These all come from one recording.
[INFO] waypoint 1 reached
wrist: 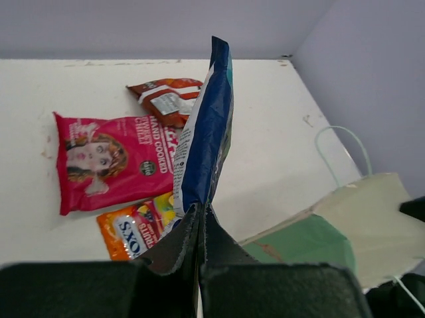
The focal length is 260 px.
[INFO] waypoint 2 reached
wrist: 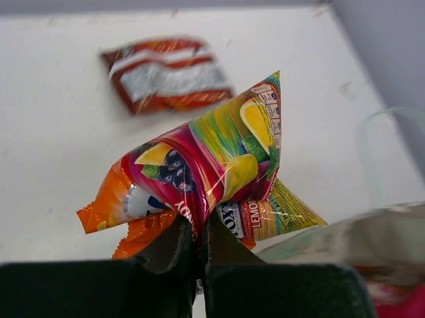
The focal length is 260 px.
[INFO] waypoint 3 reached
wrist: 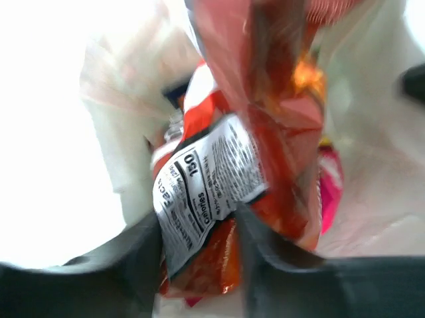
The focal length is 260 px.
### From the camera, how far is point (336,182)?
18.9 cm

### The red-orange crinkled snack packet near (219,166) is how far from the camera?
12.5 cm

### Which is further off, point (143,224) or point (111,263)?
Point (143,224)

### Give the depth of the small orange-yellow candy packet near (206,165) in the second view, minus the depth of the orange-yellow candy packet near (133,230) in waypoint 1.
-31.9 cm

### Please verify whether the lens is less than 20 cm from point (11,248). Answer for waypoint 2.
No

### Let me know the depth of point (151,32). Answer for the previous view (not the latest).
50.9 cm

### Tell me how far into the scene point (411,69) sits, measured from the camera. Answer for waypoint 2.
60.9 cm

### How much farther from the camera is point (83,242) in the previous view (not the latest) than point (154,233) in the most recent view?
25.1 cm

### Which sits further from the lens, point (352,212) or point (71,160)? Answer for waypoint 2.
Point (352,212)

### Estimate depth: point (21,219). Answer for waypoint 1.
41.1 cm

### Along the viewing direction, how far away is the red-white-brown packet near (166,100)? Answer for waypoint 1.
54.1 cm

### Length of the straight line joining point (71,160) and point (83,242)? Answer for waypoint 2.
12.6 cm

